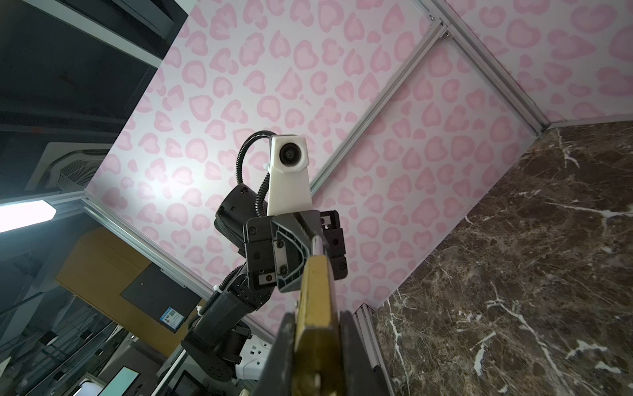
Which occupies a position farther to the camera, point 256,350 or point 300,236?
point 256,350

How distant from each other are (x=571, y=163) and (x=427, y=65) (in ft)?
1.307

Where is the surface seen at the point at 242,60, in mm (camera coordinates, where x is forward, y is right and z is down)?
(629, -207, -368)

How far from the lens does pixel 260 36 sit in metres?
0.617

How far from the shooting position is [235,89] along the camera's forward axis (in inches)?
25.35

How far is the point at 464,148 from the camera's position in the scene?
67.2 centimetres

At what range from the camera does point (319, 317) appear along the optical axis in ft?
0.232

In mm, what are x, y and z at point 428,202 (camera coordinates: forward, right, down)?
(706, 361, 11)

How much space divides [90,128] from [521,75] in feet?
10.113

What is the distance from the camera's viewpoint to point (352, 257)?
0.745 m

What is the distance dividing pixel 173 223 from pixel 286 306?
452mm

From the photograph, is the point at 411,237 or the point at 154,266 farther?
the point at 154,266

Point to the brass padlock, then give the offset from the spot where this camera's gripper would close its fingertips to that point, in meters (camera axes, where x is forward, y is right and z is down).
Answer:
(316, 291), offset (-0.012, 0.002, -0.018)

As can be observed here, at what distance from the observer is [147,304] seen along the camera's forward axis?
77.6 centimetres

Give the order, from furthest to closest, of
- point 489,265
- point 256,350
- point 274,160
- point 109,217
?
1. point 109,217
2. point 489,265
3. point 256,350
4. point 274,160

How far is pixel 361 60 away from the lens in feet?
2.055

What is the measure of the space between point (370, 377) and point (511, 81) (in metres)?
0.825

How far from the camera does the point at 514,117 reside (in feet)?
2.133
